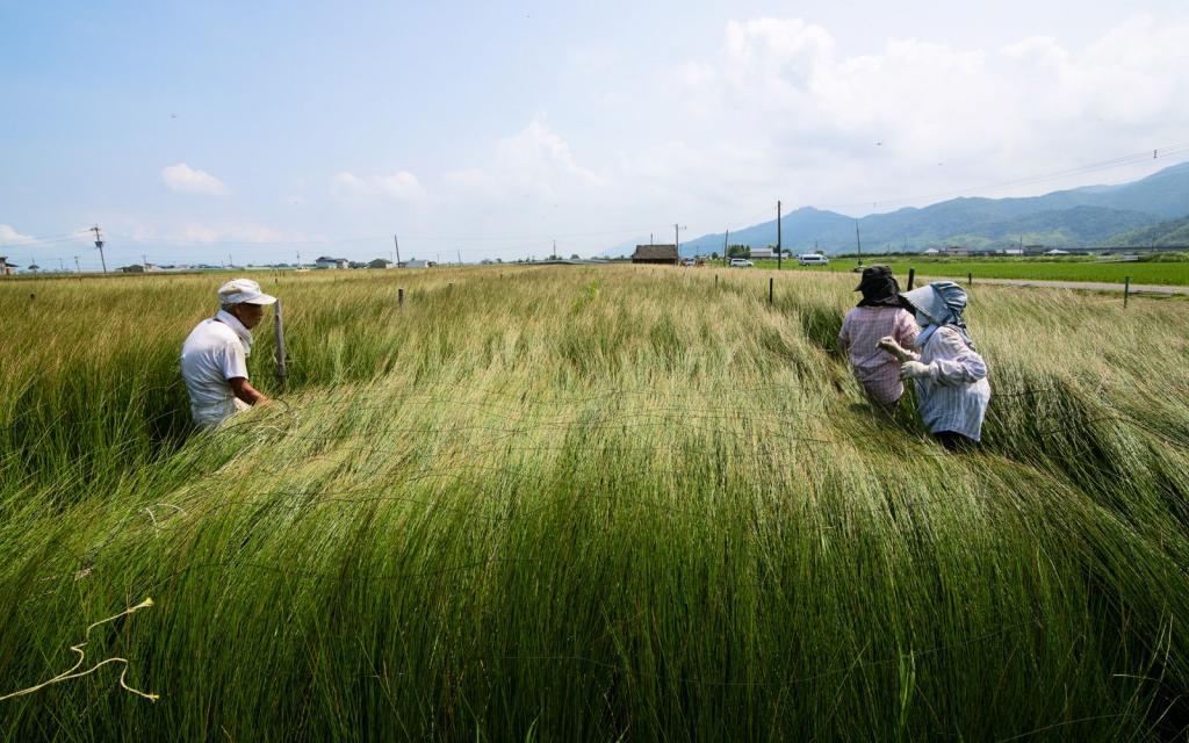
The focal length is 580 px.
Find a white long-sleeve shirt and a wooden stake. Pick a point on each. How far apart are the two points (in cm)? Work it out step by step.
White long-sleeve shirt: pixel (952, 386), depth: about 305.7 cm
Wooden stake: pixel (281, 347), depth: about 427.0 cm
Difference across the image: about 419.7 cm
Depth difference = 427.0 - 305.7 = 121.3 cm
Total distance = sqrt(difference across the image^2 + depth difference^2) = sqrt(419.7^2 + 121.3^2) = 436.9 cm
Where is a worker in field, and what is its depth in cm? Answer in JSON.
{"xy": [944, 365], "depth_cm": 295.7}
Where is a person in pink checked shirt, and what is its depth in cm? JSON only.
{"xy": [876, 329], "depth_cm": 385.5}
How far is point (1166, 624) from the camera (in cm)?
174.9
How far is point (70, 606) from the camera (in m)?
1.622
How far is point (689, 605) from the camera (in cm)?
170.4
